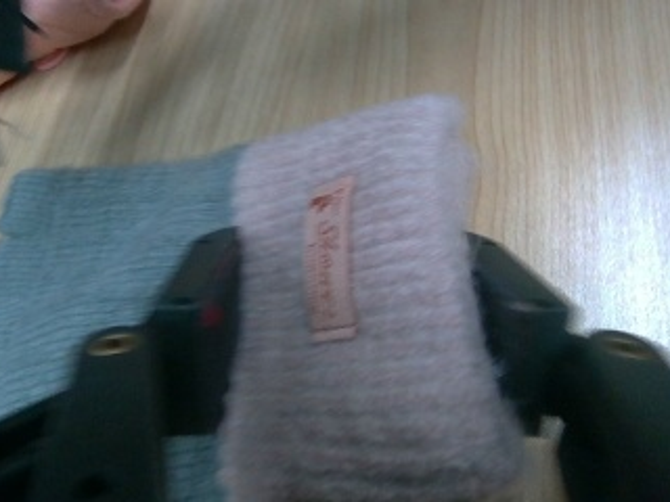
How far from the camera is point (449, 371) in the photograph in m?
0.074

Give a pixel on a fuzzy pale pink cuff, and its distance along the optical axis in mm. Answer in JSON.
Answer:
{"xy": [359, 314], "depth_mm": 82}

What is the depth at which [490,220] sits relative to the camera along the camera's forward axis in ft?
0.400

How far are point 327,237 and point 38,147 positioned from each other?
167 millimetres

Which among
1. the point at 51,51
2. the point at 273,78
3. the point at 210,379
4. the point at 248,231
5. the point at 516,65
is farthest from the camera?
the point at 51,51

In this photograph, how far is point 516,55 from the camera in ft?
0.463

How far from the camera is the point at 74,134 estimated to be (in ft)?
0.606

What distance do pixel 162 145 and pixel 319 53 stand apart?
67 mm

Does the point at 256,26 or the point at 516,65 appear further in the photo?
the point at 256,26

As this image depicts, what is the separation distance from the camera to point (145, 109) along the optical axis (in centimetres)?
17.9

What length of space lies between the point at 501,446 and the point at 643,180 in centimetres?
8.1

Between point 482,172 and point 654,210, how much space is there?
0.040 meters

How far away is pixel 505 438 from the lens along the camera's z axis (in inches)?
2.91

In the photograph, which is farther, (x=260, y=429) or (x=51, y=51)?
(x=51, y=51)

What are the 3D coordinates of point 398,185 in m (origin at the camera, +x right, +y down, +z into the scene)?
(0.012, -0.013, 0.089)

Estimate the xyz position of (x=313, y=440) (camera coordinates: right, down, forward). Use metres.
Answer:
(-0.004, 0.034, 0.080)

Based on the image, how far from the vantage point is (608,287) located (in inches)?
4.26

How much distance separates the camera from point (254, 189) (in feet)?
0.356
